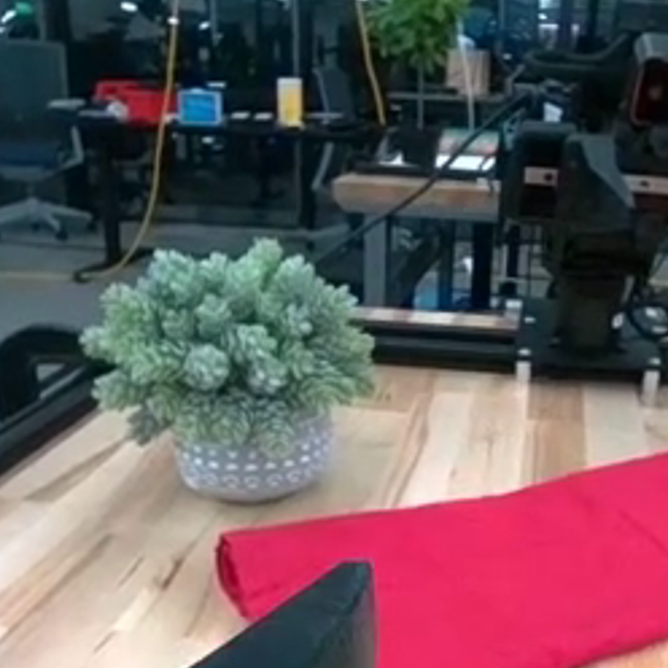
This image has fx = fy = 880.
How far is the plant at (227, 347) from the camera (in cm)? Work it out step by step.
True size ≈ 15.7 cm
Endpoints: (84, 347), (370, 347)
Size in pixels = 370 − 84 = 286 px
Distance from the camera = focal length × true size / size in pixels = 880 × 15.7 / 286 = 48.3 cm
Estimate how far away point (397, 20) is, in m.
2.264
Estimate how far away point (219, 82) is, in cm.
408.9
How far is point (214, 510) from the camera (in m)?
0.506
